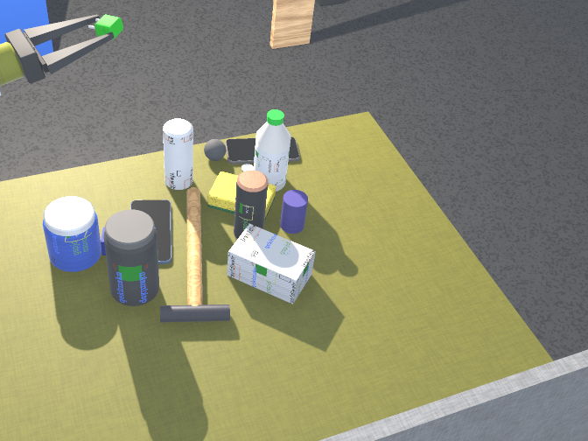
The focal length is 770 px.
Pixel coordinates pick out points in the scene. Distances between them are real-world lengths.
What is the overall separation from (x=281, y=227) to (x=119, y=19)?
1.509 ft

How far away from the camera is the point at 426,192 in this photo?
1.50 m

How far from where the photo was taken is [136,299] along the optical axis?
122.4 centimetres

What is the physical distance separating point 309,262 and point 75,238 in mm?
378

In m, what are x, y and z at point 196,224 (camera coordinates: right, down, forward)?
(-0.171, 0.007, 1.347)

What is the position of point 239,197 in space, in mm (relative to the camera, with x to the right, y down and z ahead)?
(-92, -39, 1287)

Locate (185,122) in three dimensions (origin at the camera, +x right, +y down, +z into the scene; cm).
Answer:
(-19.4, -17.6, 136.8)

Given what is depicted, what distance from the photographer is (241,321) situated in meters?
1.24

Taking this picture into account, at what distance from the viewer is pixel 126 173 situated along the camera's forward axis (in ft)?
4.78

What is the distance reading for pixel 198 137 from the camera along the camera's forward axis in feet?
9.45

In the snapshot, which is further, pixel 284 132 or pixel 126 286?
pixel 284 132

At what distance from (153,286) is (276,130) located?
35.9 cm

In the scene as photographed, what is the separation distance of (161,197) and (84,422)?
0.47 metres

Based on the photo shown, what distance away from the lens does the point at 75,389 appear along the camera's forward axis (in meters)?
1.13

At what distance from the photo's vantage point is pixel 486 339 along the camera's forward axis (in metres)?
1.26

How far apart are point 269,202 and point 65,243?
0.37 metres

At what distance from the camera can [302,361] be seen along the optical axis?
1198mm

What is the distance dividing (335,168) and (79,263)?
537 mm

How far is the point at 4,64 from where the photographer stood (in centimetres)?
109.3
